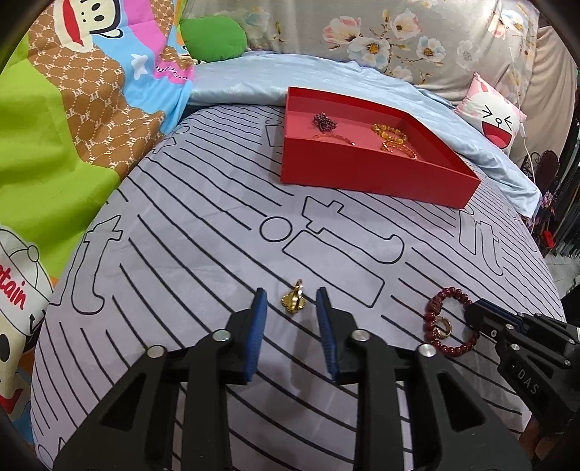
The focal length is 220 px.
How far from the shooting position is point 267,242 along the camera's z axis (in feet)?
0.537

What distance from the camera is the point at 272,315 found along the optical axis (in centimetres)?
12.9

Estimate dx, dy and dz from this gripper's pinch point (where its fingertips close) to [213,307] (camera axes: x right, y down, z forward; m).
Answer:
(-0.046, 0.009, -0.005)

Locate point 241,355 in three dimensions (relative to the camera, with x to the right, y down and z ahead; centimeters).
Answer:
(-1.7, 4.1, 6.8)

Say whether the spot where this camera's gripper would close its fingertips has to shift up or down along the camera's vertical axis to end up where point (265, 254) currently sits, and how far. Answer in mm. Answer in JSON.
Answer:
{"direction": "up", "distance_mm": 21}

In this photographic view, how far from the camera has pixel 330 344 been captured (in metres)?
0.077

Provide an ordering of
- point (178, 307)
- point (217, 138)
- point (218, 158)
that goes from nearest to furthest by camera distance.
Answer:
point (178, 307) → point (218, 158) → point (217, 138)

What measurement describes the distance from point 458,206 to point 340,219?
0.580 ft

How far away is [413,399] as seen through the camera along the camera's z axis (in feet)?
0.174

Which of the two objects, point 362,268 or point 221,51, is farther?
point 221,51

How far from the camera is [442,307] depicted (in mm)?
140

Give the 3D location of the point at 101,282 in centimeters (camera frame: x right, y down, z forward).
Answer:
(-13.9, 3.5, 11.8)

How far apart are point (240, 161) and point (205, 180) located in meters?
0.049

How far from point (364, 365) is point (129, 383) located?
78 millimetres

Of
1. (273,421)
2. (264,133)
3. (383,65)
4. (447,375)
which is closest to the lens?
(447,375)

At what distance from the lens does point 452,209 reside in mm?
229

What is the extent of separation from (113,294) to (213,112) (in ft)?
1.103

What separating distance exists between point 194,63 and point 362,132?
2.420 ft

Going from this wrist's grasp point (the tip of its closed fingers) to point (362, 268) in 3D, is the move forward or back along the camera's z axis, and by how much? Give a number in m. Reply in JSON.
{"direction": "forward", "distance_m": 0.027}

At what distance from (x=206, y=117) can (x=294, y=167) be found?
22.9 cm

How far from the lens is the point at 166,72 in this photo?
0.343 metres

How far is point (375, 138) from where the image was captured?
32.9 cm

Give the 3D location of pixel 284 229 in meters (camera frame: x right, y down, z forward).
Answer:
(-0.005, -0.004, 0.173)

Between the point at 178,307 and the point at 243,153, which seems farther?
the point at 243,153

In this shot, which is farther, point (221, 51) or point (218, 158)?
point (221, 51)

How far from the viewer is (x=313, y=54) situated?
84.1 centimetres

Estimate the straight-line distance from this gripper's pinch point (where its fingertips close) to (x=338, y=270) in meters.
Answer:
0.044
